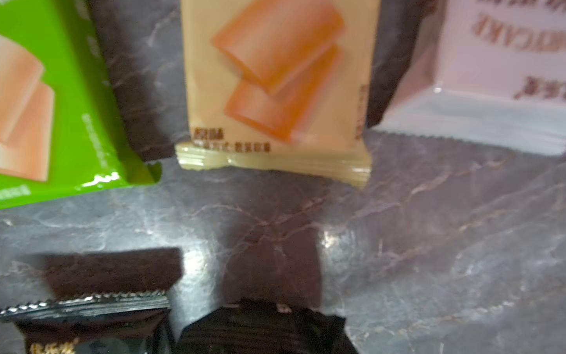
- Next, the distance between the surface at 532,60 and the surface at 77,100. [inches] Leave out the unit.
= 4.3
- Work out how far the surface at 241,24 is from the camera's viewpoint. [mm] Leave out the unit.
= 59
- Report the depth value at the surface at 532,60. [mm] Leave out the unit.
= 68
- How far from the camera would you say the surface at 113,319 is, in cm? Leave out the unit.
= 8.5
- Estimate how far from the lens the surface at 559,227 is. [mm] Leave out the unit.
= 102
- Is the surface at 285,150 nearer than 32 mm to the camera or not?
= No
